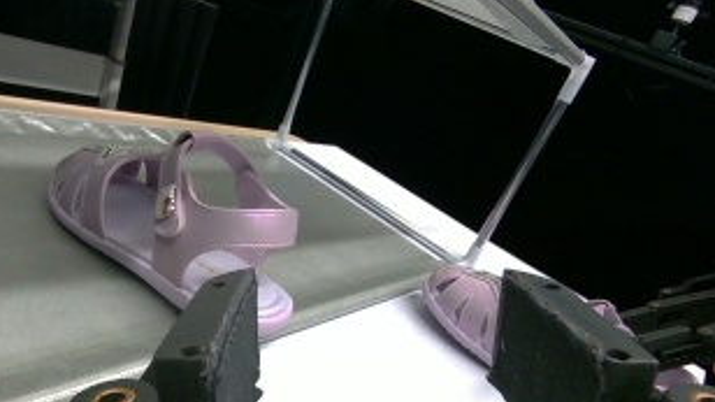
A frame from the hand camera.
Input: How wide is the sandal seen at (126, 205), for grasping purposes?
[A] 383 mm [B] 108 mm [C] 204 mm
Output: [B]
